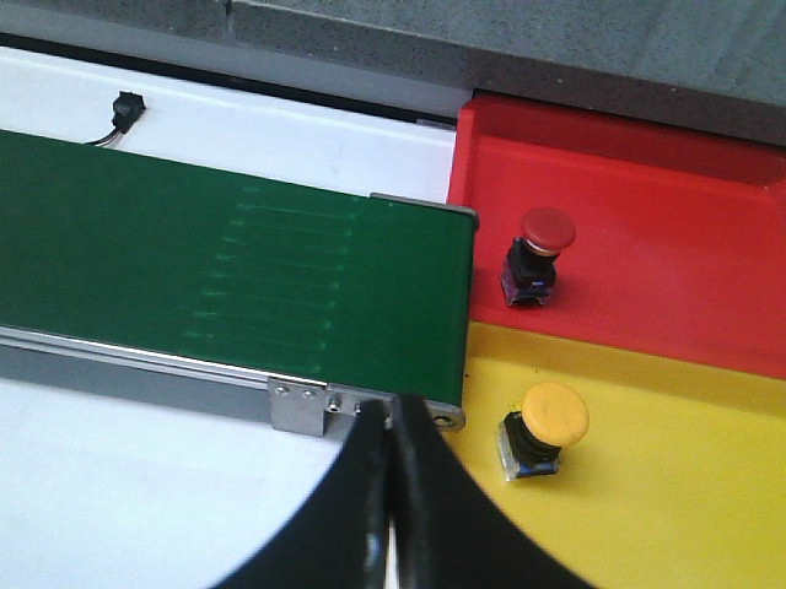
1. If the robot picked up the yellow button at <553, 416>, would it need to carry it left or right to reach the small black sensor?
left
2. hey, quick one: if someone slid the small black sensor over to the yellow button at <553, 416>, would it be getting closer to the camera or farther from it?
closer
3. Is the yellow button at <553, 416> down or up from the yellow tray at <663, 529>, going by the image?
up
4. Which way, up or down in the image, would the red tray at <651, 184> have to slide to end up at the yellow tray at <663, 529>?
down
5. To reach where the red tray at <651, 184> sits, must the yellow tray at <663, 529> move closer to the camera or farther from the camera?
farther
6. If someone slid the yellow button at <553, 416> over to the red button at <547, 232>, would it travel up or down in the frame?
up
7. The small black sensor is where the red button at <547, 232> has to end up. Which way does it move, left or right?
left
